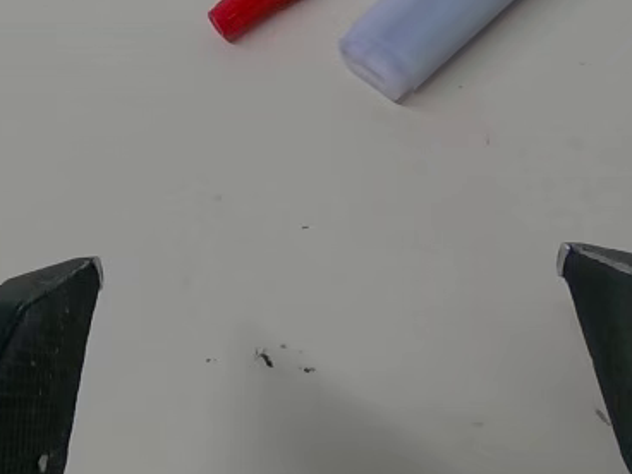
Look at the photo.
**Figure out whether pixel (273, 385) or pixel (407, 19) is nearer the camera.
[A] pixel (273, 385) [B] pixel (407, 19)**
A

**Depth reading at pixel (612, 253)?
[A] 6.2 cm [B] 3.9 cm [C] 9.9 cm**
C

**Would pixel (543, 201) be more than 9 cm from the camera in this shot?
[A] Yes [B] No**
A

**How far back from the lens is pixel (577, 11)?
[A] 18.5 cm [B] 34.2 cm**
A

**I'd like to know the distance between pixel (407, 19) and pixel (543, 201).
[A] 8.9 cm [B] 4.1 cm [C] 6.0 cm**
C

**Straight-line distance, pixel (612, 253) to pixel (577, 11)?
[A] 5.2 cm [B] 23.3 cm [C] 11.0 cm [D] 2.5 cm**
C

**Along the viewing direction, how far away is pixel (280, 40)?
[A] 89.1 cm [B] 20.2 cm [C] 42.4 cm [D] 9.6 cm**
B

**Please report the distance between the lens and pixel (177, 172).
[A] 8.8 cm [B] 27.1 cm [C] 18.7 cm [D] 12.8 cm**
C

